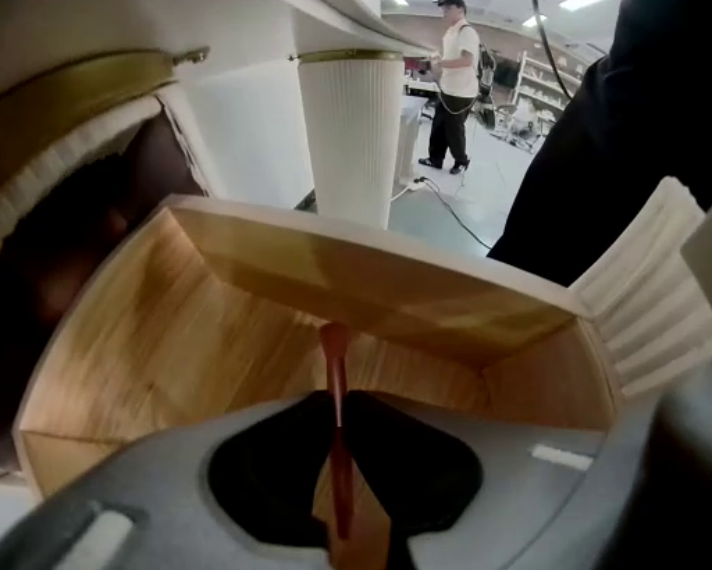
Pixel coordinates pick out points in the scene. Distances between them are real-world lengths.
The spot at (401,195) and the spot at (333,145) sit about 0.802 m from each other.
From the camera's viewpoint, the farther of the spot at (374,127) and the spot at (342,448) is the spot at (374,127).
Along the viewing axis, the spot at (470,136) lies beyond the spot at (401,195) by 1.299 m.
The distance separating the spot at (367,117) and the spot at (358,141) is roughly 0.068 m.
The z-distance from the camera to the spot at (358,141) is 0.512 m.
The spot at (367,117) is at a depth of 0.467 m.
